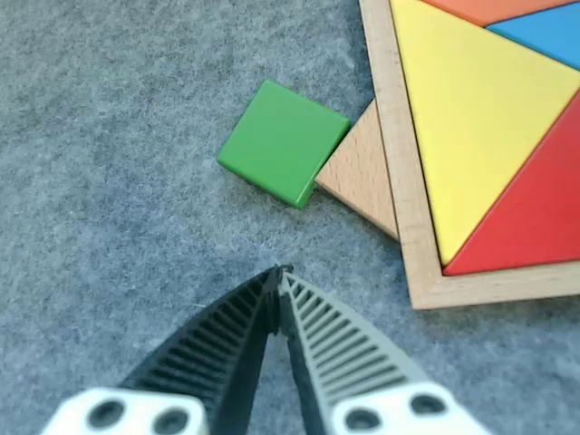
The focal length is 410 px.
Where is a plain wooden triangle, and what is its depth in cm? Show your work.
Position in the image: (362, 172)
Edges: (315, 181), (386, 169)
Span in pixels = √((386 − 315)² + (181 − 169)²) = 72 px
True span ≈ 2.4 cm
Distance = focal length × true span / span in pixels = 410 × 2.4 / 72 = 13.7 cm
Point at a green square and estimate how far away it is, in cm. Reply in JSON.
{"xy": [283, 140], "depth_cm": 14.5}
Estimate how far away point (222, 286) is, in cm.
15.3
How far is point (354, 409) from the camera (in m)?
0.072
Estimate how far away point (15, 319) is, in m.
0.175
